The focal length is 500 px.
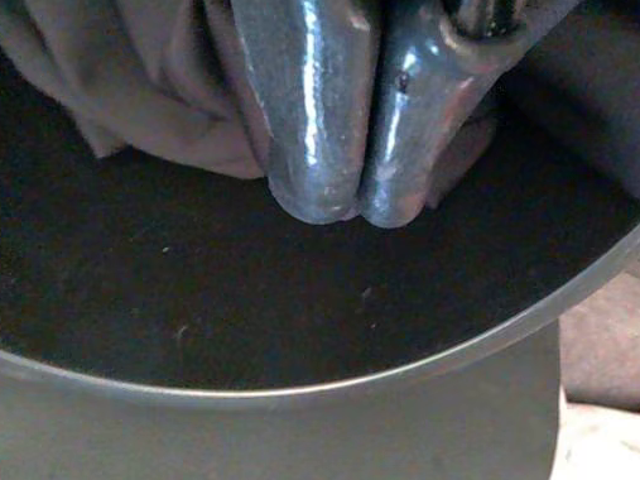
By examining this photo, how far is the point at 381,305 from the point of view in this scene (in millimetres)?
189

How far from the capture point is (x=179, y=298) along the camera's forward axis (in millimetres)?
209

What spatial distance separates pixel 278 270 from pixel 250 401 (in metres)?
0.061

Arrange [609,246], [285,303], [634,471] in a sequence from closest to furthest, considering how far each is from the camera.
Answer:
[609,246] < [285,303] < [634,471]

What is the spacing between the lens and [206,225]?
23.6 cm

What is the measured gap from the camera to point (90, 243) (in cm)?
21.9

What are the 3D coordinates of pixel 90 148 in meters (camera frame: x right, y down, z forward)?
(-0.106, -0.042, 0.237)

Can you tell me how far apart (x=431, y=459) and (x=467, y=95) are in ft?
0.654

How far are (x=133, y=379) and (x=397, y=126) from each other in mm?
148

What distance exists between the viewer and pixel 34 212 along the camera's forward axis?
0.215 metres

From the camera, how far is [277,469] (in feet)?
0.680

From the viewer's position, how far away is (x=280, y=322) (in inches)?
7.77

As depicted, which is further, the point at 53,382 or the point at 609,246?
the point at 53,382

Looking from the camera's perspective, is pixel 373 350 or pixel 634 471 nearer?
pixel 373 350

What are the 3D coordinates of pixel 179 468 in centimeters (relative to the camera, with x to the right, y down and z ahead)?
(-5.6, 9.0, 20.0)

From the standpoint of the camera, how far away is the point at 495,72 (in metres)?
0.061

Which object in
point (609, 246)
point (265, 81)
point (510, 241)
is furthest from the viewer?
point (510, 241)

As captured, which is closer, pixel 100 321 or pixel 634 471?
pixel 100 321

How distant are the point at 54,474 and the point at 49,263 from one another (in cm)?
8.0

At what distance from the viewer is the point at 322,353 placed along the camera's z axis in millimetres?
182

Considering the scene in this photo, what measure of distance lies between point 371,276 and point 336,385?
5.0cm

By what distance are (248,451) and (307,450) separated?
2.5cm

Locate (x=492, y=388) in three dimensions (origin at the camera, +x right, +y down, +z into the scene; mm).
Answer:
(84, 73, 242)
